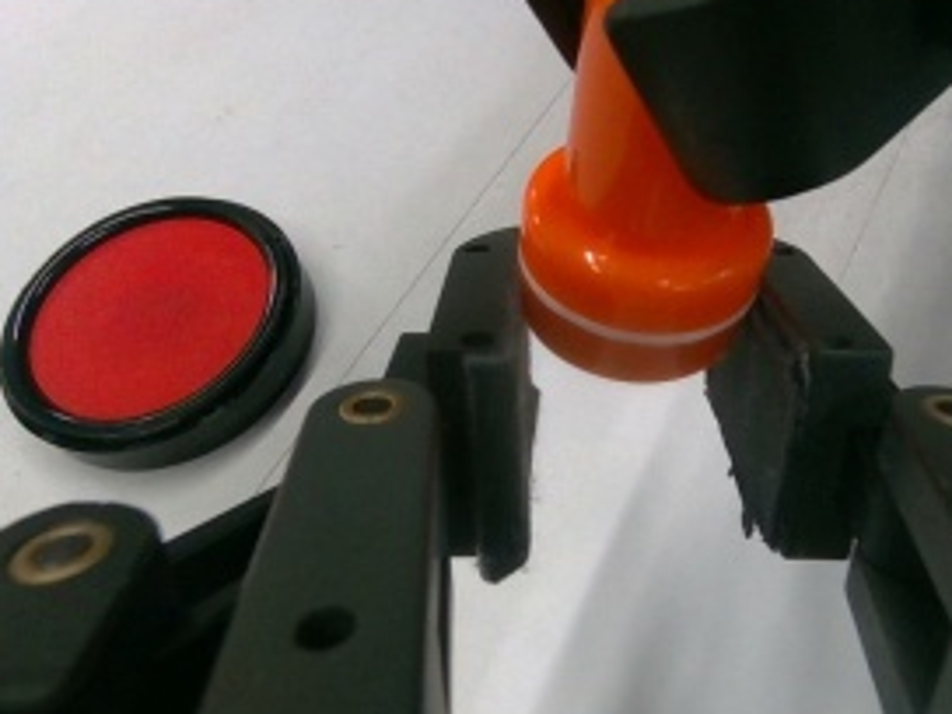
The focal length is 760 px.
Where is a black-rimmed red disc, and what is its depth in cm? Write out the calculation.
Pixel: (159, 320)
Opposite edges: (11, 407), (296, 264)
Apparent size = sqrt((296 - 11)^2 + (407 - 264)^2) = 319 px
Physical size: about 6.7 cm
Depth = focal length * physical size / apparent size = 760 * 6.7 / 319 = 16.0 cm
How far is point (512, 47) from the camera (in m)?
0.231
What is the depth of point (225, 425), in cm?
16.4
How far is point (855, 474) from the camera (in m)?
0.083
